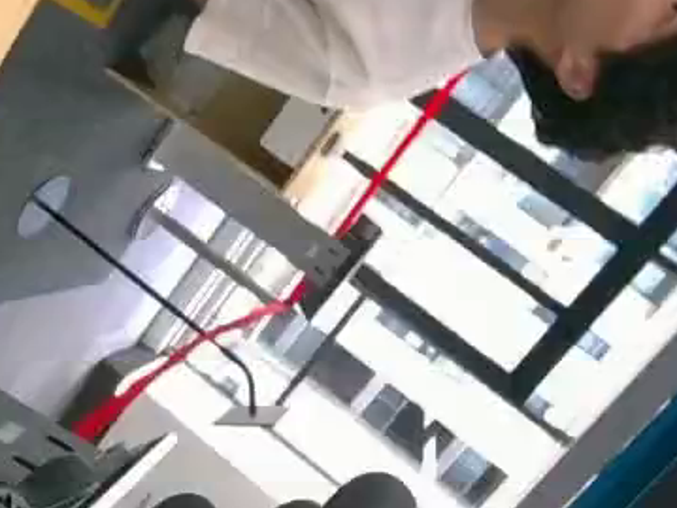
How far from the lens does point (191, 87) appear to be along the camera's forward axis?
2.94 m

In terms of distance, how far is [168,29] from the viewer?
2.93 meters

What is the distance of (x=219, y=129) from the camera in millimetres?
2807

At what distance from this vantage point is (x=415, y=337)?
5352mm

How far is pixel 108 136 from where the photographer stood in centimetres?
307.8

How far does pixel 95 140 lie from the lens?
2997 millimetres

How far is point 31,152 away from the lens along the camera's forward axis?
259.8cm

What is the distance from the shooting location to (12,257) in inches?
115.42

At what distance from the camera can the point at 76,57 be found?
2.50 meters
